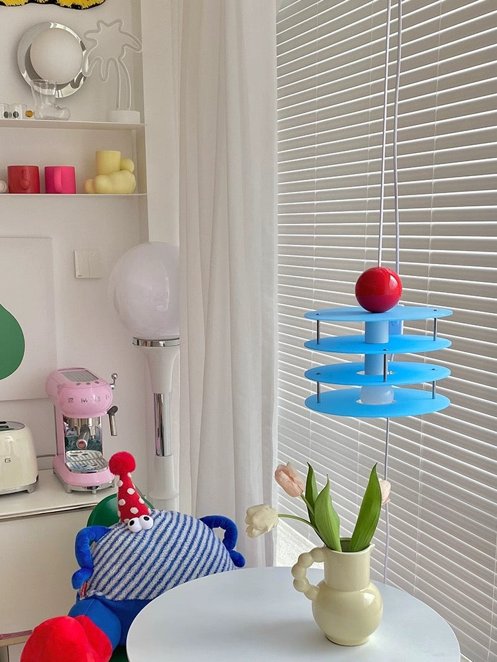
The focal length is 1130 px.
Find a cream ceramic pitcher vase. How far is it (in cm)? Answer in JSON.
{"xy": [342, 593], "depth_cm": 211.6}
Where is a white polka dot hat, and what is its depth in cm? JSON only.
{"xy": [126, 487], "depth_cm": 252.3}
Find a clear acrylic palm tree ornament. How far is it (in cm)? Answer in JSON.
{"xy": [109, 58], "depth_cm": 337.5}
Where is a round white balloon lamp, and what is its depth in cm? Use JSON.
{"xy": [154, 339], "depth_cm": 307.7}
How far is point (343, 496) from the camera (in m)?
2.72
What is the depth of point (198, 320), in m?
2.93
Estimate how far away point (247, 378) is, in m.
2.66
